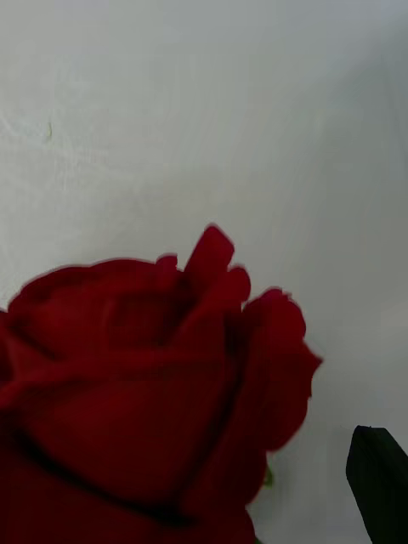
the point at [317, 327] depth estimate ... 13.2 cm
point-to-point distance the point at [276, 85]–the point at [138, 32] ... 5.8 cm
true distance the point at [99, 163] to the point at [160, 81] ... 4.0 cm
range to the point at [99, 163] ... 12.6 cm
